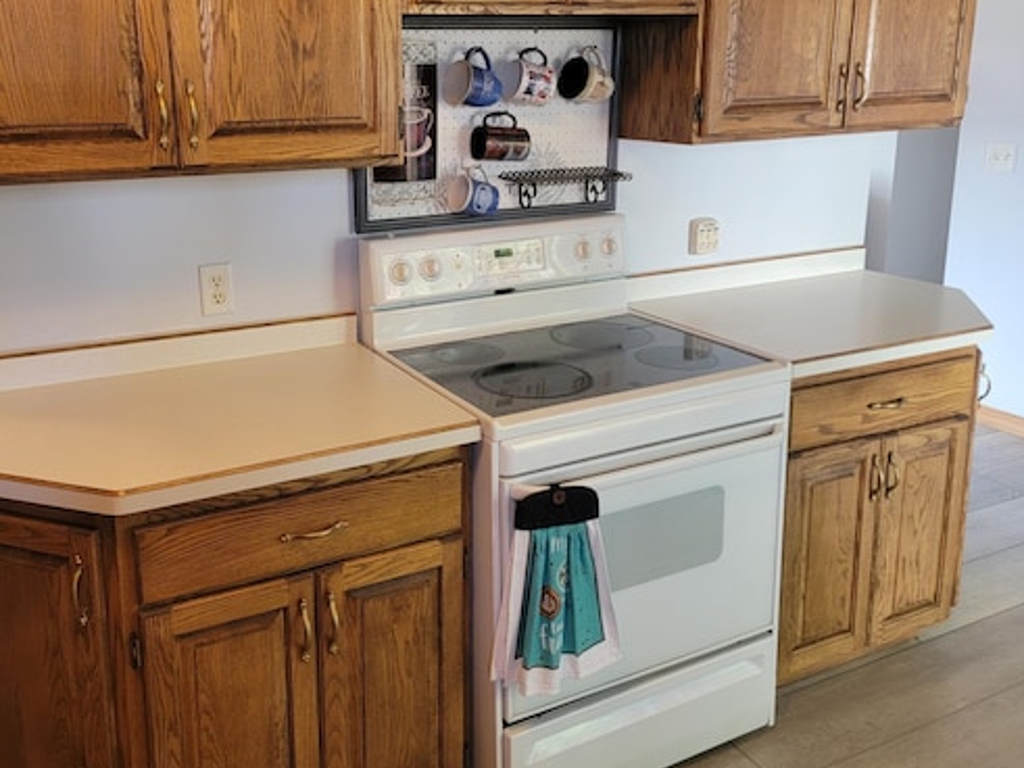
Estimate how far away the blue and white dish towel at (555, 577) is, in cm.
173.1
